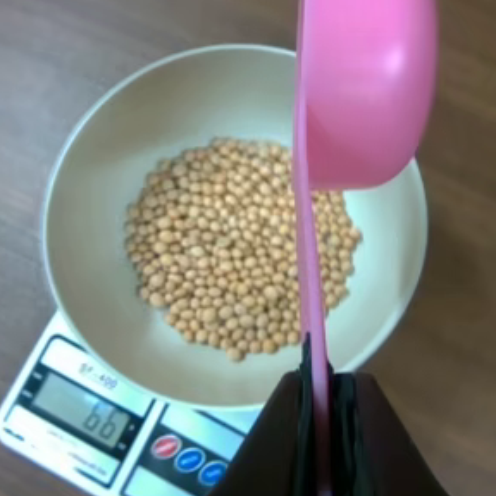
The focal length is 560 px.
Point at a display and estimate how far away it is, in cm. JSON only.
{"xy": [78, 407], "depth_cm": 29.3}
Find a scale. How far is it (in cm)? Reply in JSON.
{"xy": [142, 450], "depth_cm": 28.8}
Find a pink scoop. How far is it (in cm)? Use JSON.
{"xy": [367, 37], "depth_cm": 10.3}
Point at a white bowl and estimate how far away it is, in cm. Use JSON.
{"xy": [210, 92], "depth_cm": 29.3}
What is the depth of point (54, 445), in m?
0.289
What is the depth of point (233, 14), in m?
0.397
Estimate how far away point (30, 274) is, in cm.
33.2
